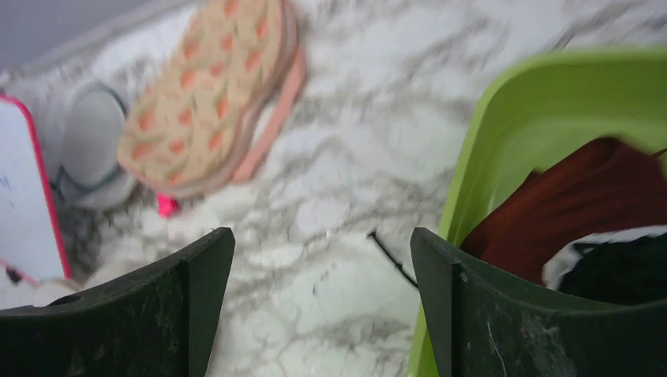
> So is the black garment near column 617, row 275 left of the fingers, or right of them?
right
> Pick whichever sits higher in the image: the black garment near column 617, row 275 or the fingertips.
the fingertips
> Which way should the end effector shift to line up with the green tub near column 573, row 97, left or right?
right
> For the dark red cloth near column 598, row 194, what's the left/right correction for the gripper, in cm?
20.1 centimeters to the right
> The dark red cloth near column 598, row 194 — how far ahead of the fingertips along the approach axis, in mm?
73 millimeters
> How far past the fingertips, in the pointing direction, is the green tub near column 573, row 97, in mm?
165 millimeters
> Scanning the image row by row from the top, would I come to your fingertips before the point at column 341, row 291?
yes
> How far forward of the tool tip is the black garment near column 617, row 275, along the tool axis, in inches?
0.8 inches
